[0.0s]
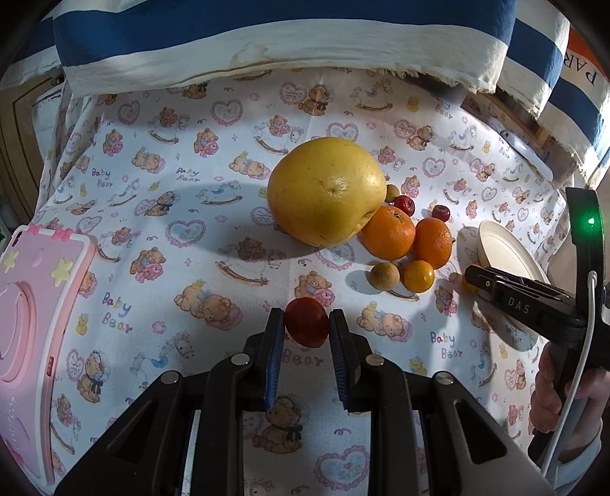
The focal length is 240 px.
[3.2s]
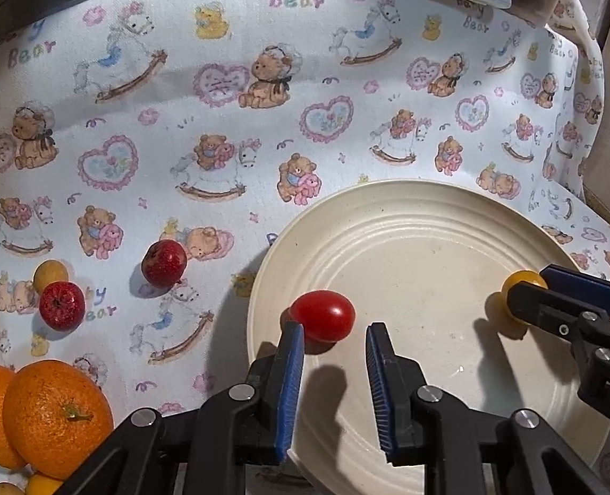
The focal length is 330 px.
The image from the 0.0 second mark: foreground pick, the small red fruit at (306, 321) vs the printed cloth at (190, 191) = the small red fruit
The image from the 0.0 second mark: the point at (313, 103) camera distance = 21.0 cm
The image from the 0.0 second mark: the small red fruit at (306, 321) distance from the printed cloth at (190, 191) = 18.2 cm
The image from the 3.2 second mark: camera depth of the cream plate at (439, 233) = 19.1 cm
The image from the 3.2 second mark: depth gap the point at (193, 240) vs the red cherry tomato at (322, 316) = 5.3 cm
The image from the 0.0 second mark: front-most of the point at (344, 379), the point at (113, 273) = the point at (344, 379)
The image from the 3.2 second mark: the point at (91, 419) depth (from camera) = 9.2 cm
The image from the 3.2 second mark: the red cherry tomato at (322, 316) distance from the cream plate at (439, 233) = 10.3 cm
